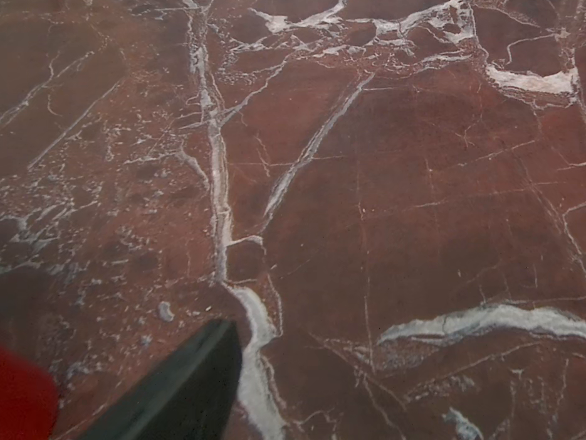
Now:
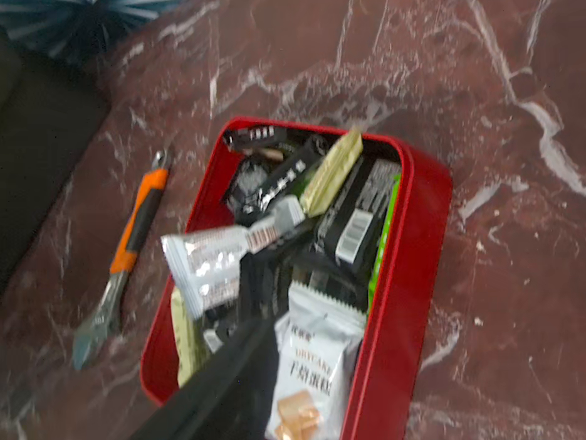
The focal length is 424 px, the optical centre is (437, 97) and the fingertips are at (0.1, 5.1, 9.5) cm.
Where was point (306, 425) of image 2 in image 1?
out of view
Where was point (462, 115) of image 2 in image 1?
[131, 293]
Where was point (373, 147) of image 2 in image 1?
out of view
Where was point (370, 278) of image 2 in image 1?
out of view
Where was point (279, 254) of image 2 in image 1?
out of view
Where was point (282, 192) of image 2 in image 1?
out of view
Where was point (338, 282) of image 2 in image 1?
out of view
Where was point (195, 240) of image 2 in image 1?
out of view
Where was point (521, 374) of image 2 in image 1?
out of view
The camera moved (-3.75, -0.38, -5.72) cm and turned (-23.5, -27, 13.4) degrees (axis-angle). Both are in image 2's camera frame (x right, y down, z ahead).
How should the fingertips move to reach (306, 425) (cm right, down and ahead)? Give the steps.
In image 1: out of view, so can't triangulate
Depth by eye ~ 22.9 cm
Right of the camera ~ -7.1 cm
Down from the camera ~ 16.5 cm
From the fingertips = (right, down, depth) - fingertips = (-7.1, 16.5, 22.9) - (0.1, 5.1, 9.5) = (-7.2, 11.4, 13.4) cm
Would the fingertips close on that exact spot? no
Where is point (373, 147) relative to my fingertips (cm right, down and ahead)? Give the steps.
In image 1: out of view, so can't triangulate
Depth by eye ~ 27.9 cm
Right of the camera ~ -4.2 cm
Down from the camera ~ 3.1 cm
From the fingertips = (right, down, depth) - fingertips = (-4.2, 3.1, 27.9) - (0.1, 5.1, 9.5) = (-4.3, -2.0, 18.4) cm
Would the fingertips close on that exact spot? no
